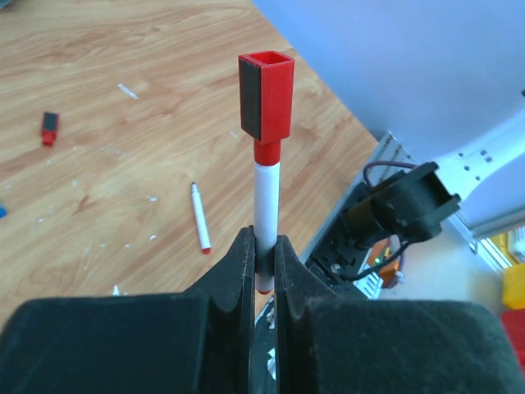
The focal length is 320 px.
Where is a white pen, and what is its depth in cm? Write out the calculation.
Pixel: (195, 194)
Edge pixels: (192, 182), (207, 254)
Apparent size = √((207 - 192)² + (254 - 182)²) = 74 px
Physical size ≈ 8.6 cm
Depth = focal length × physical size / apparent size = 320 × 8.6 / 74 = 37.2 cm
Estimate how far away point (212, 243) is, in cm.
35.7
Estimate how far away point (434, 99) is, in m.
0.619
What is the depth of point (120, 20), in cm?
42.9
